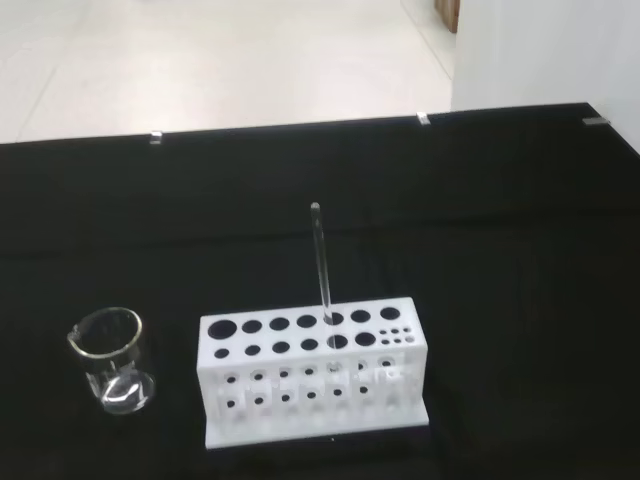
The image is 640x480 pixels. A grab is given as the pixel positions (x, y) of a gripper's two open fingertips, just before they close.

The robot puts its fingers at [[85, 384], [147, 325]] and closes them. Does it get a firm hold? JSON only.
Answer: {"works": true}

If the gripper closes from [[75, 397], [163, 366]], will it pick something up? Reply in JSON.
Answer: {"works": false, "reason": "slips"}

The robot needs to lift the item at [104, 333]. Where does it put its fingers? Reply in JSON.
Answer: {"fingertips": [[66, 366], [154, 334]]}

